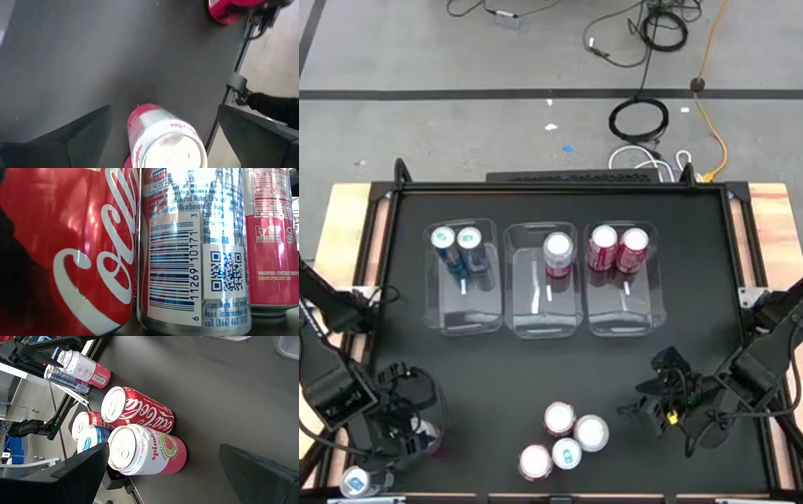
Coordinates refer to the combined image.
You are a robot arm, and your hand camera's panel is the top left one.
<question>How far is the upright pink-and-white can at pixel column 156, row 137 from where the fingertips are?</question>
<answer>About 2.7 centimeters straight-line.</answer>
